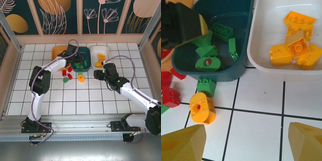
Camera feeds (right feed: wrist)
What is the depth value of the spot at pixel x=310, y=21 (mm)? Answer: Approx. 294 millimeters
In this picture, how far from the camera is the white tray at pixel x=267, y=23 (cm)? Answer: Approx. 34.4 centimeters
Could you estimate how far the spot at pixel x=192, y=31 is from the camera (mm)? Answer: Approx. 214 millimeters
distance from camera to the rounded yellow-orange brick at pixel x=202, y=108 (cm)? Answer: Approx. 25.8 centimeters
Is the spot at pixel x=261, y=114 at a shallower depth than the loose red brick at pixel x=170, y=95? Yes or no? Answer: Yes
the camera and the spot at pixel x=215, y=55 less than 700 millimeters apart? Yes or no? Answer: Yes
